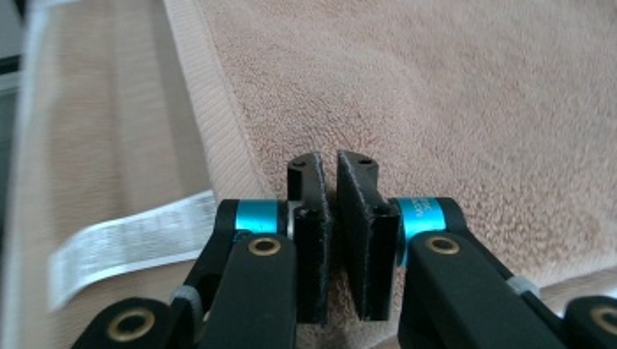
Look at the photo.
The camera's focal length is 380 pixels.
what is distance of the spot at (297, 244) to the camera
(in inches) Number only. 3.2
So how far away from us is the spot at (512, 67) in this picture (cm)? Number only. 22.6
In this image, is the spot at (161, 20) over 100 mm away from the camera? yes
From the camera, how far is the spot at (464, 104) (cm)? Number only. 20.4
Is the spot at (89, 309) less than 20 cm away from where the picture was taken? yes
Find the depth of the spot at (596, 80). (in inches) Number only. 8.7
